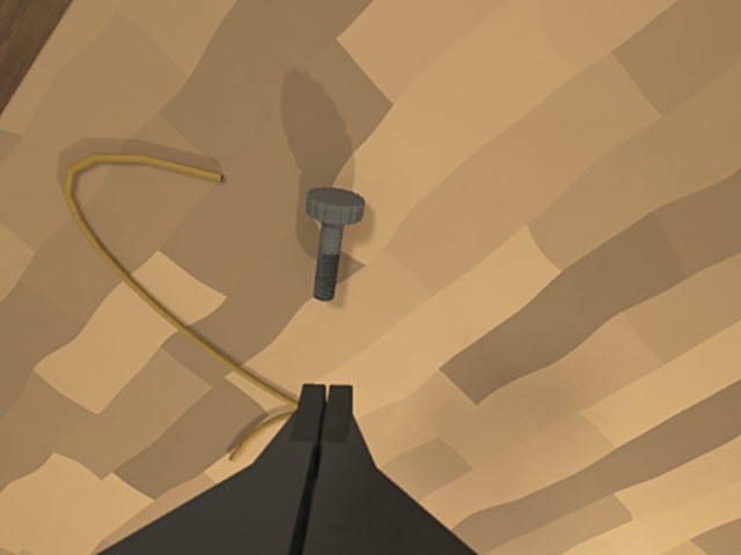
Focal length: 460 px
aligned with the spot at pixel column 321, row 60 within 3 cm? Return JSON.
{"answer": false}
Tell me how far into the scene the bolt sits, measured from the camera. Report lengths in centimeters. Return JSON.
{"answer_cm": 21.5}
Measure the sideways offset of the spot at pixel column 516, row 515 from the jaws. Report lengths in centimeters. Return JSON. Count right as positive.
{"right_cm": 11.8}
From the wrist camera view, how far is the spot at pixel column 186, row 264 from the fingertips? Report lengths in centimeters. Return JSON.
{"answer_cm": 18.3}
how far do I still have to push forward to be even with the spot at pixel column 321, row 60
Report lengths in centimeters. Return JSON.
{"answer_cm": 14.7}
